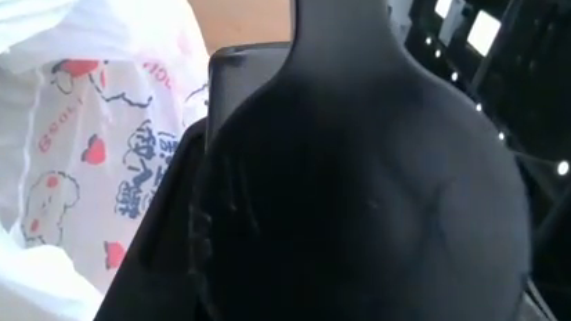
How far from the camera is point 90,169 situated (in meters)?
0.434

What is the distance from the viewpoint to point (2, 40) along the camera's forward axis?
0.221 m

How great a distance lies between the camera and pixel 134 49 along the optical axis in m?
0.350

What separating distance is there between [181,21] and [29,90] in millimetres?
159

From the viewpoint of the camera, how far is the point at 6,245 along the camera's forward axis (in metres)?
0.292

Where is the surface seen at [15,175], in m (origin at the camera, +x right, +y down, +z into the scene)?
(-0.239, 0.013, 0.381)

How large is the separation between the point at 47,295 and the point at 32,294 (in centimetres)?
1.2

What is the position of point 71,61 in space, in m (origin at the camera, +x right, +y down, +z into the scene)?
(-0.198, -0.091, 0.400)

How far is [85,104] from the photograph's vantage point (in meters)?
0.422

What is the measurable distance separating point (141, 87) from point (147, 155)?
69mm

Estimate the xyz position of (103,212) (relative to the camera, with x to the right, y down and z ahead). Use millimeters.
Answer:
(-181, 51, 435)

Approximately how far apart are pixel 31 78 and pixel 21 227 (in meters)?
0.144

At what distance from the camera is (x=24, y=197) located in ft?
1.311

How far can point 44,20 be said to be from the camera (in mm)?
241

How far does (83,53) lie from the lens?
0.351 meters

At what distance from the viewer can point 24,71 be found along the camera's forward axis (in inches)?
13.76
